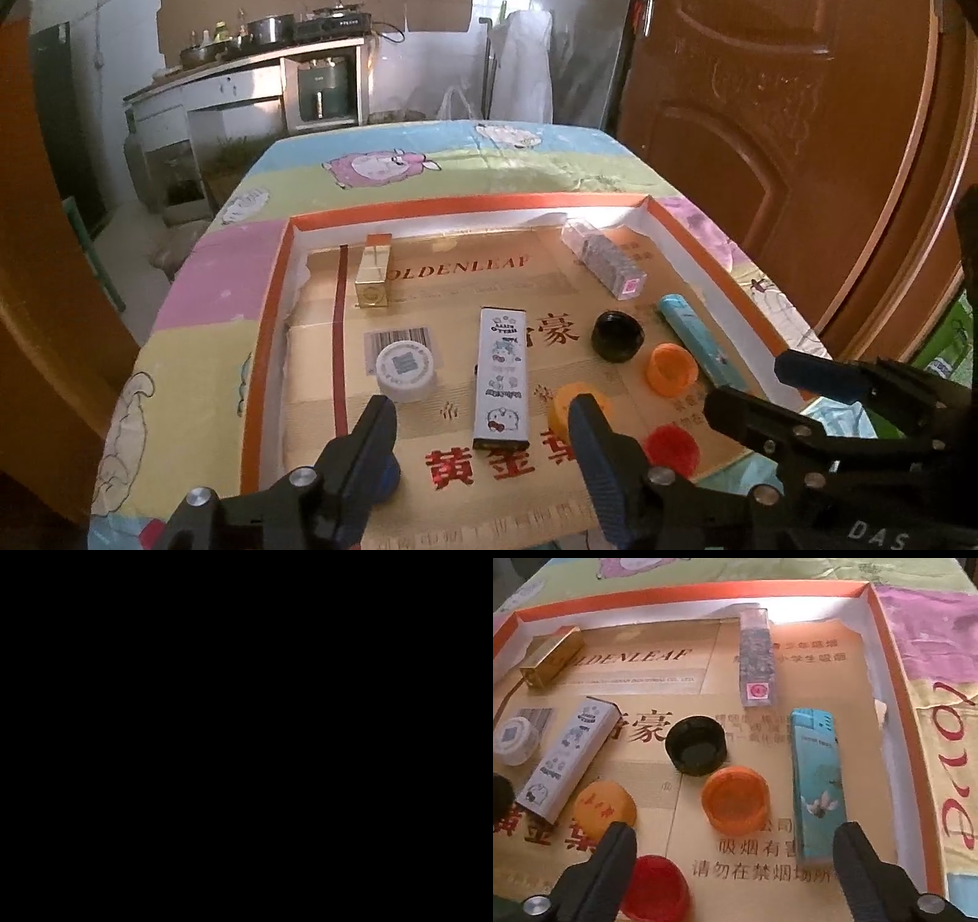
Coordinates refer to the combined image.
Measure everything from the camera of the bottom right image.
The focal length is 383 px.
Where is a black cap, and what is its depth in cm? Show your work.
Pixel: (695, 746)
Edge pixels: (665, 750), (726, 742)
Size in the image = √((726 - 665)² + (750 - 742)²) = 62 px
True size ≈ 3.0 cm
Distance = focal length · true size / size in the image = 383 · 3.0 / 62 = 18.5 cm
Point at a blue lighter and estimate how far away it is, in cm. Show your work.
Pixel: (818, 785)
Edge pixels: (793, 788), (842, 787)
Size in the image = √((842 - 793)² + (788 - 787)²) = 49 px
True size ≈ 2.2 cm
Distance = focal length · true size / size in the image = 383 · 2.2 / 49 = 17.2 cm
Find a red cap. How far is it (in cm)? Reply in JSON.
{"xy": [655, 890], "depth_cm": 14.3}
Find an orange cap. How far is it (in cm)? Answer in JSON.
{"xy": [736, 800], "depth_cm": 17.1}
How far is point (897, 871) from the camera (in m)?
0.085
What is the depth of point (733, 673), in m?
0.237
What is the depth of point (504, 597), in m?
2.008
